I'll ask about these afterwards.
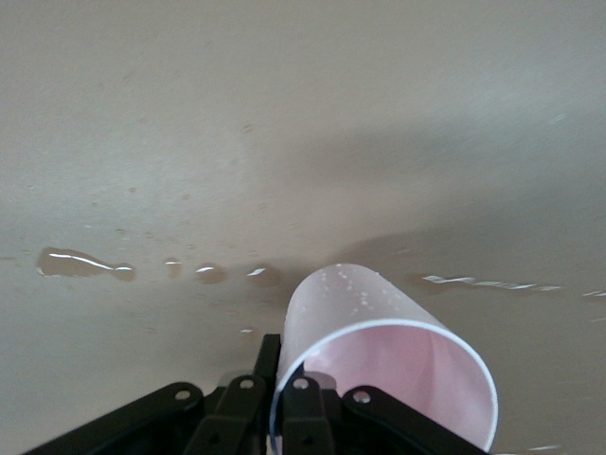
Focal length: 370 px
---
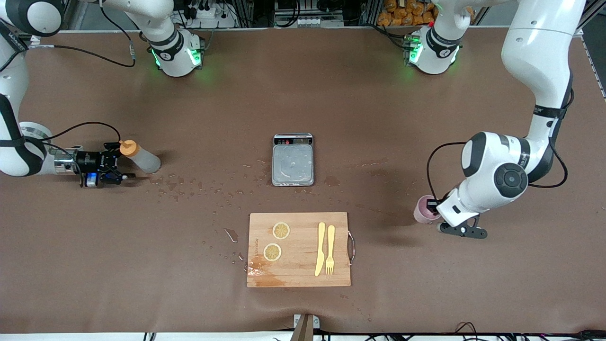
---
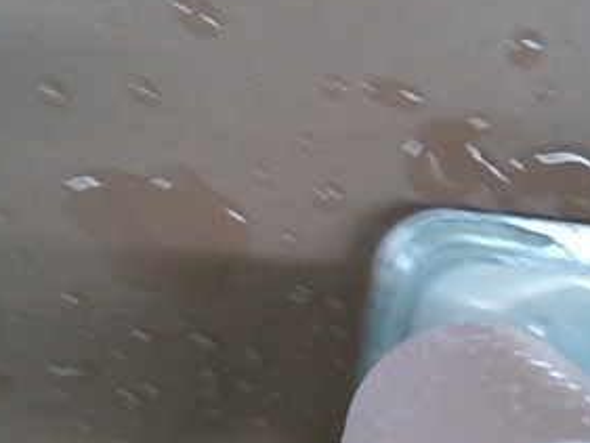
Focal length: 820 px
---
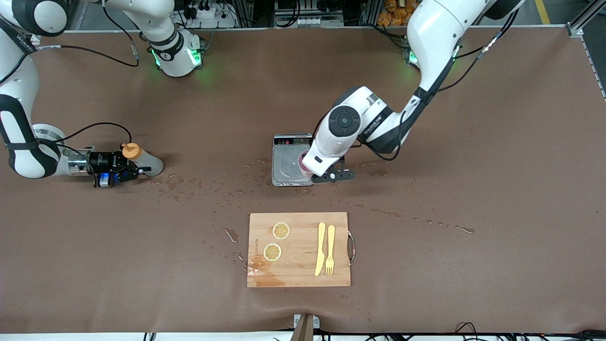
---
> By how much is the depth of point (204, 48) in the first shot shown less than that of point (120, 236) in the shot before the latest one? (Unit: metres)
0.03 m.
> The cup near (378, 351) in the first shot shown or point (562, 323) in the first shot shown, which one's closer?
The cup near (378, 351) in the first shot shown.
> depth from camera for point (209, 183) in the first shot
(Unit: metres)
Roughly 0.24 m.
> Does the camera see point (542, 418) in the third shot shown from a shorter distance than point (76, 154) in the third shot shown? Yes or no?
Yes.
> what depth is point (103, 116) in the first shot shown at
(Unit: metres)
Roughly 0.23 m.
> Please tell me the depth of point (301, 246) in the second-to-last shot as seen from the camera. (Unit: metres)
Roughly 0.26 m.
